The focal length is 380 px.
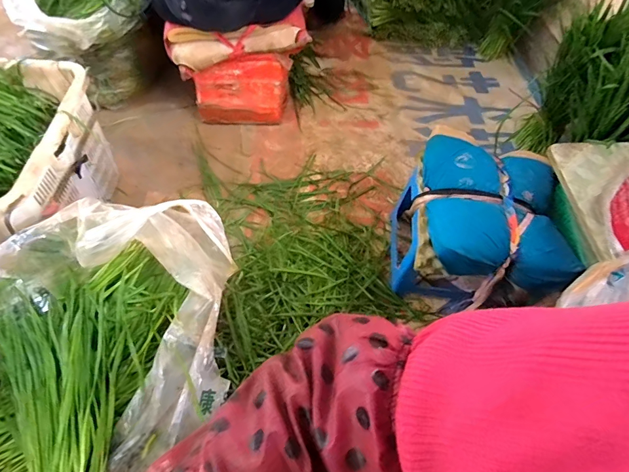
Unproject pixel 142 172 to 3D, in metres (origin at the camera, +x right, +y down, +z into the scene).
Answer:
(-0.522, -0.192, 1.156)

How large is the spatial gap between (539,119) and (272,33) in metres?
0.835

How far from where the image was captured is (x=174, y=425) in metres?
0.507

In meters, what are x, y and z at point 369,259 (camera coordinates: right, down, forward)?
(0.147, 0.064, 1.025)

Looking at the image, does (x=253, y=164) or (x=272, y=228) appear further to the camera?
(x=253, y=164)

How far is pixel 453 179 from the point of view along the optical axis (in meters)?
0.834

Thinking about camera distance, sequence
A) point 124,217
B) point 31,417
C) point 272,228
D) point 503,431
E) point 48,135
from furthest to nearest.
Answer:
point 272,228 → point 48,135 → point 124,217 → point 31,417 → point 503,431

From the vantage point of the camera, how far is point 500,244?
2.472ft

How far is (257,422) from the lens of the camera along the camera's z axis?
22.5 centimetres

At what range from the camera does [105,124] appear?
1.235m

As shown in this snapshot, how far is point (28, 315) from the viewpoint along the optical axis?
625 millimetres

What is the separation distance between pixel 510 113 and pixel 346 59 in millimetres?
642

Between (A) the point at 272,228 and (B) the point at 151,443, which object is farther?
(A) the point at 272,228

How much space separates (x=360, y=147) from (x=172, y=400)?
3.168ft

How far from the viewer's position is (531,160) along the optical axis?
35.42 inches

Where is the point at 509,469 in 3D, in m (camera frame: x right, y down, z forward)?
(0.079, 0.094, 0.154)

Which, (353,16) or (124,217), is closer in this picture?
(124,217)

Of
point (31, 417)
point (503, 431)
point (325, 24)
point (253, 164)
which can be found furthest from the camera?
point (325, 24)

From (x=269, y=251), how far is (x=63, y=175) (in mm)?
500

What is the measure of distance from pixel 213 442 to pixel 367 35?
163.1 cm

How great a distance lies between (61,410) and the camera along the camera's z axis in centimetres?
51.1

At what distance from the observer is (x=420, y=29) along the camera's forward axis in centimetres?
149.9

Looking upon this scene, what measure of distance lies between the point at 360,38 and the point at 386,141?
1.794 ft
